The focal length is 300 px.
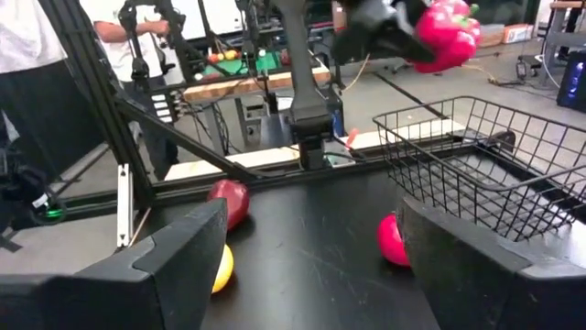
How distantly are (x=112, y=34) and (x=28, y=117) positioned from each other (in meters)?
1.70

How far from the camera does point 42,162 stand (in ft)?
8.53

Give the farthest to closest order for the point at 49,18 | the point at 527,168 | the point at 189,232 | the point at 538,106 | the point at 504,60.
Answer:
1. the point at 504,60
2. the point at 538,106
3. the point at 527,168
4. the point at 49,18
5. the point at 189,232

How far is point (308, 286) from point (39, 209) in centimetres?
58.2

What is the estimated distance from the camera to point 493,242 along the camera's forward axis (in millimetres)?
70

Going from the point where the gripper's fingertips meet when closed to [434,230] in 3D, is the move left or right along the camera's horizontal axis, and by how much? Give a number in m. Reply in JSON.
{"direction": "right", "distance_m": 0.030}

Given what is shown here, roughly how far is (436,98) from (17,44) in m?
3.86

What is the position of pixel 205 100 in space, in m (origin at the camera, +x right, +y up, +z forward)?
(-0.441, 0.315, 1.520)

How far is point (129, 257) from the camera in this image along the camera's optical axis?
64 mm

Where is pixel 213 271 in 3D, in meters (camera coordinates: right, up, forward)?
(-0.024, -0.034, 0.092)

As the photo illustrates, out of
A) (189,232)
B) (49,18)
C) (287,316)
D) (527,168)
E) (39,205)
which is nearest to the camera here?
(189,232)

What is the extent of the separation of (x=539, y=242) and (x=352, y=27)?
389 millimetres

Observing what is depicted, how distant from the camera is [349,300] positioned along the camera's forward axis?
36.7 centimetres

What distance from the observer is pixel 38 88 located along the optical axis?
2596 mm

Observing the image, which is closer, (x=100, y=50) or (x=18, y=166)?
(x=100, y=50)

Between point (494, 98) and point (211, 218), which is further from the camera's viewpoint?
point (494, 98)

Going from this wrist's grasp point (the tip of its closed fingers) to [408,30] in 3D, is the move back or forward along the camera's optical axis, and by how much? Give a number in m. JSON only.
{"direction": "forward", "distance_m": 0.201}

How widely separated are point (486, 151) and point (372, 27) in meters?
0.47

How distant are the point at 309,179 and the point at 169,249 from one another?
1.841ft

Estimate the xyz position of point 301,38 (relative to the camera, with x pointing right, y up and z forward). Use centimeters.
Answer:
(1.9, 24.0, 57.6)

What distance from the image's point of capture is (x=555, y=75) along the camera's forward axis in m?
3.02

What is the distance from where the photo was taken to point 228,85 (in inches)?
59.37

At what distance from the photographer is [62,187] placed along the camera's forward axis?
257.6 centimetres

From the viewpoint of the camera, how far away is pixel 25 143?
2.46m

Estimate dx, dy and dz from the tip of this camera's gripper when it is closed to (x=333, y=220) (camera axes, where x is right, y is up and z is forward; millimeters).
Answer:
(60, -80, 395)

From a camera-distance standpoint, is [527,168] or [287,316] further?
[527,168]

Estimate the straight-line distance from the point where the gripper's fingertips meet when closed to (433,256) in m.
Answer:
0.04
